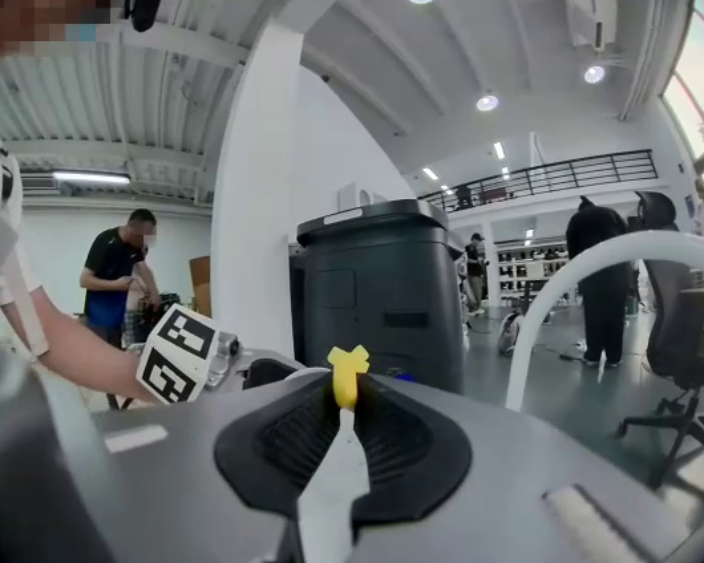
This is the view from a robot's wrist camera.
Query: how far away is the spot at pixel (488, 138) from the camera in this shot
(a) 6.45 m
(b) 3.75 m
Result: (b) 3.75 m
Query: Give me the range from the camera to the spot at pixel (194, 121).
(a) 2.96 m
(b) 1.44 m
Result: (b) 1.44 m
Query: hey which is further back, the spot at pixel (214, 110) or the spot at pixel (431, 137)
(a) the spot at pixel (214, 110)
(b) the spot at pixel (431, 137)
Result: (b) the spot at pixel (431, 137)
Query: Range to the spot at pixel (474, 197)?
(a) 2.49 m
(b) 4.56 m
(c) 8.37 m
(d) 15.36 m
Result: (b) 4.56 m
